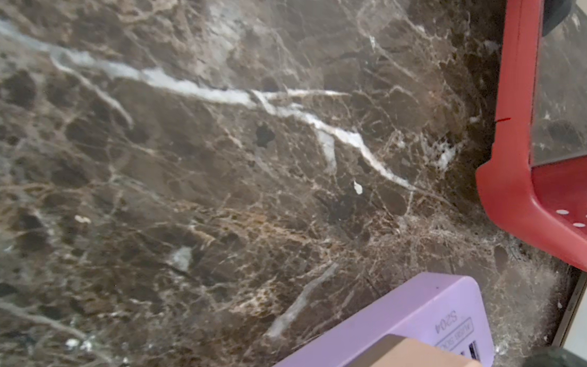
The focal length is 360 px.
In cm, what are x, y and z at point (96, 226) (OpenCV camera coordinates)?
(-6.1, 1.4, 13.0)

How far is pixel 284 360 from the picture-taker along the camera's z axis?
143mm

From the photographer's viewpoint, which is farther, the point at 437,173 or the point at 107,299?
the point at 437,173

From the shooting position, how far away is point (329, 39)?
0.179 metres

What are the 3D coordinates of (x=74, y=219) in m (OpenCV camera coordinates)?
(-0.066, 0.012, 0.128)

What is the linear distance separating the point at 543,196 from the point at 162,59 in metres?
0.186

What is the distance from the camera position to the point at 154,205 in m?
0.137

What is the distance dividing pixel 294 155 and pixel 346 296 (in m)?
0.065

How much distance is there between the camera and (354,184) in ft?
0.567

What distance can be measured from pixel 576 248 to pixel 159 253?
0.237m

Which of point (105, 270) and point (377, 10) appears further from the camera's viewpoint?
point (377, 10)

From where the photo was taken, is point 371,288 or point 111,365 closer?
point 111,365

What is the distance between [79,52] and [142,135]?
28 mm

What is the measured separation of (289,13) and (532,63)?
13.5cm

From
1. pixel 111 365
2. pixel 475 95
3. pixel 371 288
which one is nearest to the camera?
pixel 111 365

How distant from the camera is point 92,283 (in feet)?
0.415

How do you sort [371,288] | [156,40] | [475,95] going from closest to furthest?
1. [156,40]
2. [371,288]
3. [475,95]

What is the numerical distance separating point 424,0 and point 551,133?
0.143 metres

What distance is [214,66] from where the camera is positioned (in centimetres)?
15.4

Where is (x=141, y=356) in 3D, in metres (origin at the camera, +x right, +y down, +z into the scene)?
(-0.050, 0.056, 0.128)

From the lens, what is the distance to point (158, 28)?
5.81 inches

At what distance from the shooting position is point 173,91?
0.146 meters

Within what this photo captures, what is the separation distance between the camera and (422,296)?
151 millimetres
